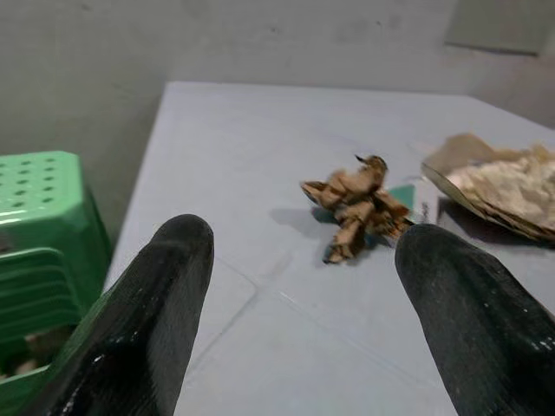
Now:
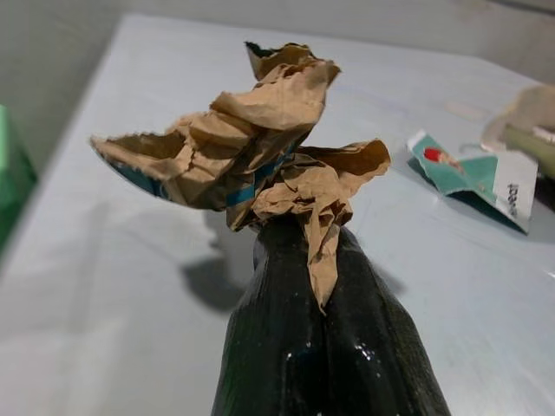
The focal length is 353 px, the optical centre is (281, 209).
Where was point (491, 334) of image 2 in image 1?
[370, 283]
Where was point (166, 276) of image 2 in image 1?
hidden
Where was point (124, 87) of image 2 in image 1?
[170, 145]
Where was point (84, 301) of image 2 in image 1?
hidden
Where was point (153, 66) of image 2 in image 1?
[189, 127]
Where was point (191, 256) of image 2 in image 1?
hidden
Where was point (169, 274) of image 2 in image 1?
hidden
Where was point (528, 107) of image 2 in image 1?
[451, 149]
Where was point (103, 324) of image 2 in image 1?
hidden
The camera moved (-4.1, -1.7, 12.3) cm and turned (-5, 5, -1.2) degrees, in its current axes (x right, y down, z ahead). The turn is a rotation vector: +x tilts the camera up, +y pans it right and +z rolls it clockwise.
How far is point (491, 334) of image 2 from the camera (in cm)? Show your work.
Same point in image 1: (370, 283)
Lens distortion: small
Corrected for the turn = (370, 283) rotated by (5, -5, 1.2) degrees = (336, 252)
Disparity in x = 336 − 491 = -155 px
Pixels from centre = 336 − 281 = 55 px
Depth = (focal length × move right − pixels from centre × move ahead) / disparity = (353 × (-4.1) − 55 × 12.3) / (-155) = (-1447.3 − 676.5) / (-155) = -2123.8 / (-155) = 13.7 cm
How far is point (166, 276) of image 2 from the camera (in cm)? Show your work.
Same point in image 1: hidden, so can't triangulate
Depth ≈ 13.8 cm
